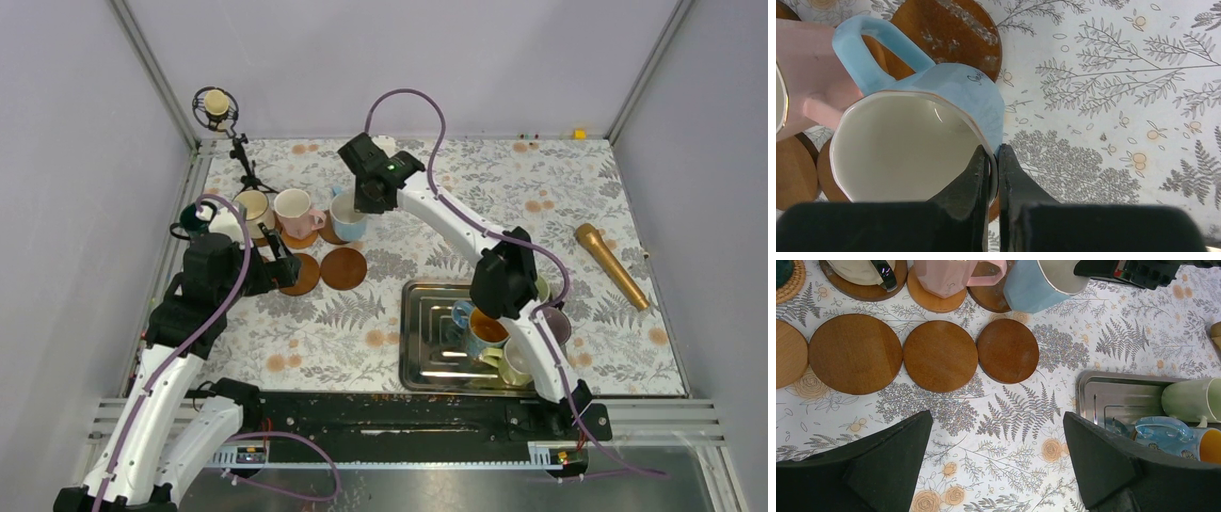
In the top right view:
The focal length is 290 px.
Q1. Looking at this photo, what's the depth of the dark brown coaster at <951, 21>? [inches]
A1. The range from the camera to the dark brown coaster at <951, 21> is 9.5 inches.

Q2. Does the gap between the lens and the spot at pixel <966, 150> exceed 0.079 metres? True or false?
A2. True.

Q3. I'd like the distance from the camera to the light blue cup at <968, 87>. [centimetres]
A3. The light blue cup at <968, 87> lies at roughly 15.5 centimetres from the camera.

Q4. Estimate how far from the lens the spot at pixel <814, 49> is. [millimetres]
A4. The camera sees the spot at pixel <814, 49> at a depth of 186 millimetres.

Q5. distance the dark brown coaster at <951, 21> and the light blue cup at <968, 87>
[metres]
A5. Taking depth into account, the dark brown coaster at <951, 21> and the light blue cup at <968, 87> are 0.114 metres apart.

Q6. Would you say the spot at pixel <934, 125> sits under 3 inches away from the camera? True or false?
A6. False.

